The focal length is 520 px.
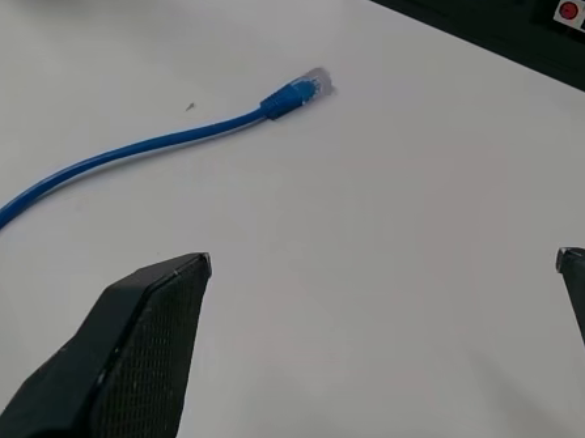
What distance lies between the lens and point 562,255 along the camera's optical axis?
9.8 cm

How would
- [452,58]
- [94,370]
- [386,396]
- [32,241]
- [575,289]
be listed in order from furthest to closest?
[452,58] > [32,241] > [386,396] > [575,289] > [94,370]

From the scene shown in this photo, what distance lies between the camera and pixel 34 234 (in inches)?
8.56

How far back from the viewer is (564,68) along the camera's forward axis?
10.91 inches

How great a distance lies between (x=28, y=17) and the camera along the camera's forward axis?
313 millimetres

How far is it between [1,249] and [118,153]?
0.199ft

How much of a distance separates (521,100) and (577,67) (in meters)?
0.039

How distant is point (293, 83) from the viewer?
0.873 feet

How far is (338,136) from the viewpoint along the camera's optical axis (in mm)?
252

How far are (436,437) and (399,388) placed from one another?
0.72 inches

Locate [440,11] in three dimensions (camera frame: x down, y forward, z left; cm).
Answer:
(-12.4, 30.2, -8.8)

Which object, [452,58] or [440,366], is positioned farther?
[452,58]

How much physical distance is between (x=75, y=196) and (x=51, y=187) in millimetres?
12

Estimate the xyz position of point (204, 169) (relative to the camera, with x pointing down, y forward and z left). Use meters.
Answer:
(-0.022, 0.238, 0.039)

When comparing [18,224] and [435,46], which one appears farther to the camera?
[435,46]

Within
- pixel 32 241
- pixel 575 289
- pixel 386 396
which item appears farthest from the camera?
pixel 32 241

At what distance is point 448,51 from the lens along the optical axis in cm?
29.5

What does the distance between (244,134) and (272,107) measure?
0.020 metres

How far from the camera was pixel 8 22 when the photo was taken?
31.1cm

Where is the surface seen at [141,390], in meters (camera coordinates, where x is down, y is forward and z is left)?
(0.023, 0.071, 0.020)

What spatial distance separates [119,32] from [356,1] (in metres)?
0.143

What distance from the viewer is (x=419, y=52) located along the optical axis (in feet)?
0.965

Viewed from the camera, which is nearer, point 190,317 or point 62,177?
point 190,317
